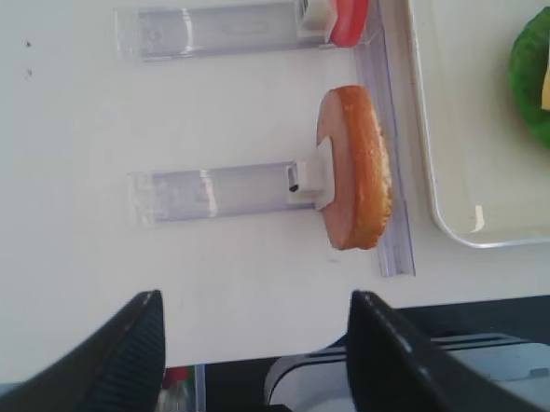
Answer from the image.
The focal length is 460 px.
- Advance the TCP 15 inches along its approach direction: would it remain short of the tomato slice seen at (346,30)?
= no
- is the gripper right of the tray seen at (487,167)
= no
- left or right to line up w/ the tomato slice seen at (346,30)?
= right
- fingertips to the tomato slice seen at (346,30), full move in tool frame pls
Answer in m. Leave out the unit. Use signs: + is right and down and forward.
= [0.058, -0.067, 0.196]
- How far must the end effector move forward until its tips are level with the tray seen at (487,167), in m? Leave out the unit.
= 0.206
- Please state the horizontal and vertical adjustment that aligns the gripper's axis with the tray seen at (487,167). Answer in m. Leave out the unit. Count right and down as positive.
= [0.166, 0.024]
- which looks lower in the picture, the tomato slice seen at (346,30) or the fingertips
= the fingertips
